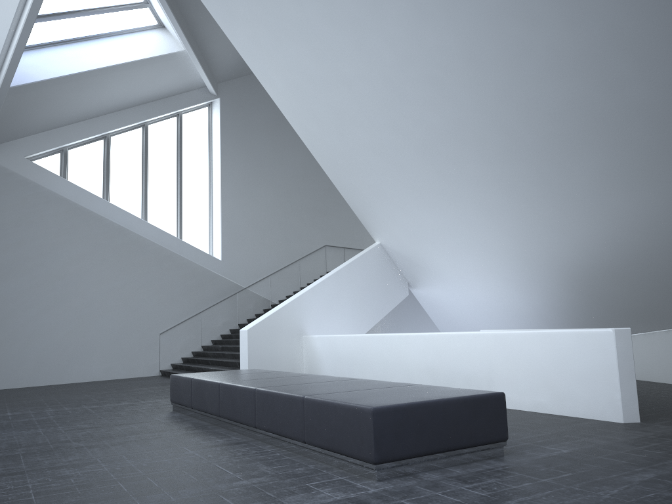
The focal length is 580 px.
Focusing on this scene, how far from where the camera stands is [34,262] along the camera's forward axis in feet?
51.1

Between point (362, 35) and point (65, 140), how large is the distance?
10.7 meters

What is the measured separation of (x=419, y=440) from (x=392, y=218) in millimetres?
10630

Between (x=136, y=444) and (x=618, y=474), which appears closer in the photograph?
(x=618, y=474)

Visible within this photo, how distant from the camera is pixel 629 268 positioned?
32.9 feet

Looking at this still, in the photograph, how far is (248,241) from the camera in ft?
68.9

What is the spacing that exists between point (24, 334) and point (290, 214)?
1047cm

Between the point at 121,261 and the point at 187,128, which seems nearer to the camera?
the point at 121,261

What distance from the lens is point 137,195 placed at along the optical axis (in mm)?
18674

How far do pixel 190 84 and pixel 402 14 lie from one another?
41.3 ft

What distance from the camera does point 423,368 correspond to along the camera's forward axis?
9.86m

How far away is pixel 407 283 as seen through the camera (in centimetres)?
1829

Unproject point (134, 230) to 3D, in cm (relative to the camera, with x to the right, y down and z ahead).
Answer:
(-616, -65, 1781)

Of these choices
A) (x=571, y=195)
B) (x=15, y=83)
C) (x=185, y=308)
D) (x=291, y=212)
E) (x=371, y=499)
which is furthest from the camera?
(x=291, y=212)

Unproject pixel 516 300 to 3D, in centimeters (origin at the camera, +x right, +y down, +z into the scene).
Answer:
(438, 119, 1416)

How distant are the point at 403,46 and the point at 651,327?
23.2 ft

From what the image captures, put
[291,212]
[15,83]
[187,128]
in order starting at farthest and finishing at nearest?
1. [291,212]
2. [187,128]
3. [15,83]

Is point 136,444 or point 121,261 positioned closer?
point 136,444

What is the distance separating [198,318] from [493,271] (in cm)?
999

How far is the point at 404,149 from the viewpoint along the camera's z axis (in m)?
11.8

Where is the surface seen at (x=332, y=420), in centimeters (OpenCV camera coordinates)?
(-3, 147, 508)

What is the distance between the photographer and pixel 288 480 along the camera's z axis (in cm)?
466

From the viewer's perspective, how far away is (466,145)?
10281mm
